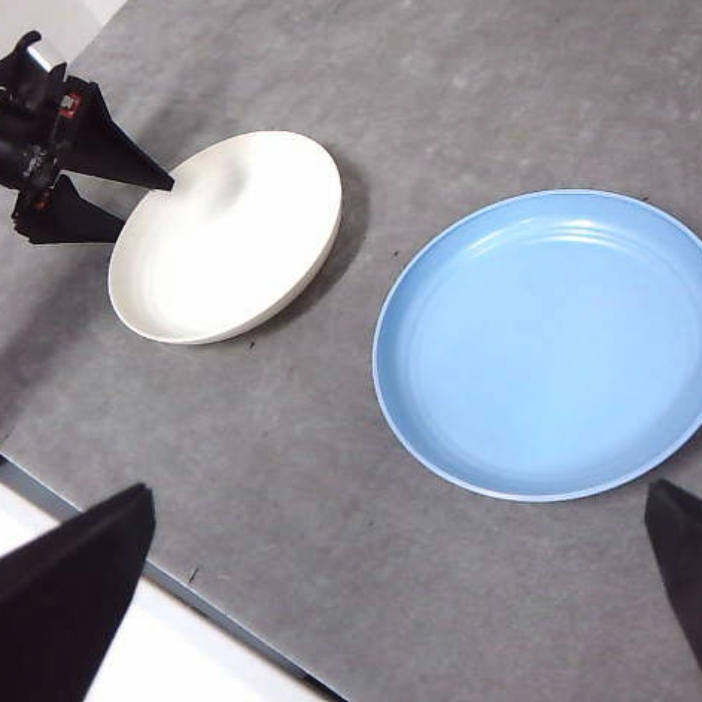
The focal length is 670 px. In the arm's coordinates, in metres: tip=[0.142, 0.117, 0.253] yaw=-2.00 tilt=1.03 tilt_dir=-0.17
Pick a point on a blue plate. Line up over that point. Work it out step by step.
Blue plate: pixel (556, 345)
Where the gripper would land: (602, 687)
Offset right in the picture ≈ 0.005 m, after correcting for the viewing angle (in raw pixels, the point is left of the landing spot)
Offset up in the picture ≈ 0.174 m
Picture right, in the arm's axes = (cos(yaw), sin(yaw)) = (cos(-2.00), sin(-2.00)) = (-0.416, -0.909)
Picture up, in the arm's axes = (-sin(yaw), cos(yaw)) = (0.909, -0.416)
Move = offset right · picture right + offset up · picture up = 0.005 · (-0.416, -0.909) + 0.174 · (0.909, -0.416) = (0.156, -0.077) m
Goal = tip + move = (0.142, 0.117) + (0.156, -0.077) = (0.298, 0.040) m
Length of the move = √(0.156² + (-0.077)²) = 0.174 m
Lined up before moving (within 0.02 m)? 0.174 ≥ 0.02, so no
